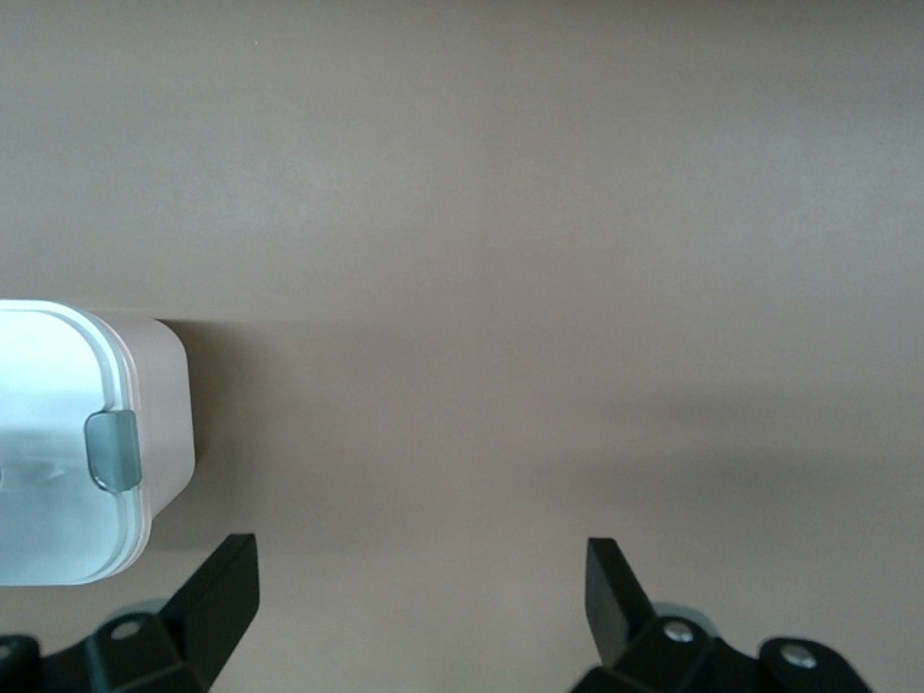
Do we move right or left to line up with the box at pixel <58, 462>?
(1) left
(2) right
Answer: (1)
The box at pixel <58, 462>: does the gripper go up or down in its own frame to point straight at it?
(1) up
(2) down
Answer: (2)
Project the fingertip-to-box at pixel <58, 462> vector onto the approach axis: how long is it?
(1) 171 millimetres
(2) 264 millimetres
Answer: (2)
